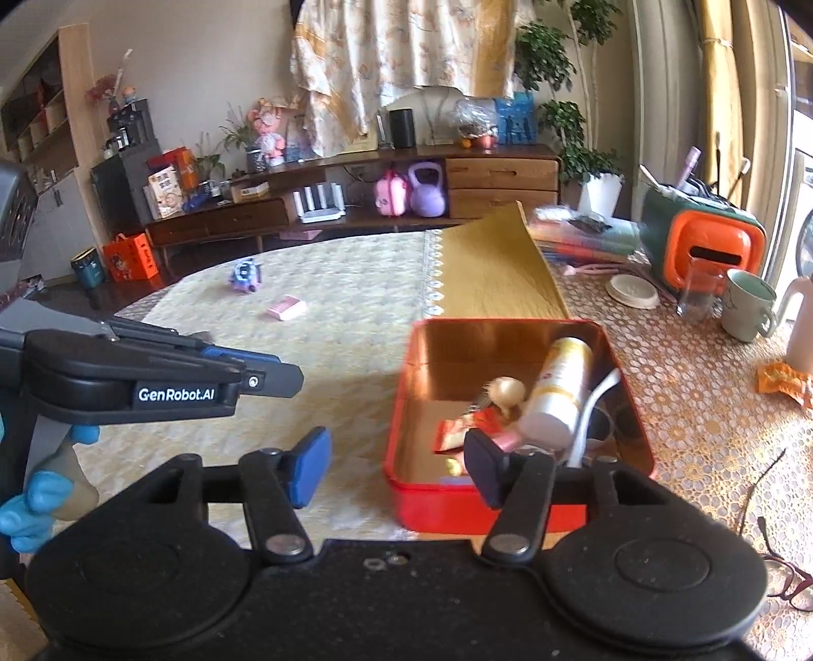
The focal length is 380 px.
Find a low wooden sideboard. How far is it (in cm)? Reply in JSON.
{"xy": [355, 199], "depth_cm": 199.7}
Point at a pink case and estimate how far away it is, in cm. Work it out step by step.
Position in the image: (391, 199)
Edge pixels: (374, 192), (407, 194)
Apparent size = sqrt((407 - 374)^2 + (194 - 192)^2) = 33 px
Actual size ≈ 15.5 cm
Depth = focal length * actual size / apparent size = 380 * 15.5 / 33 = 178.5 cm
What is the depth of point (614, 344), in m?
0.393
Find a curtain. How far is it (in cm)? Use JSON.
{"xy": [406, 55], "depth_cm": 140.4}
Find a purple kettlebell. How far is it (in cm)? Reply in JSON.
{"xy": [428, 190], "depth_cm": 164.4}
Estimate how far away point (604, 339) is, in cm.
30.7
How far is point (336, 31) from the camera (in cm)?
138.0
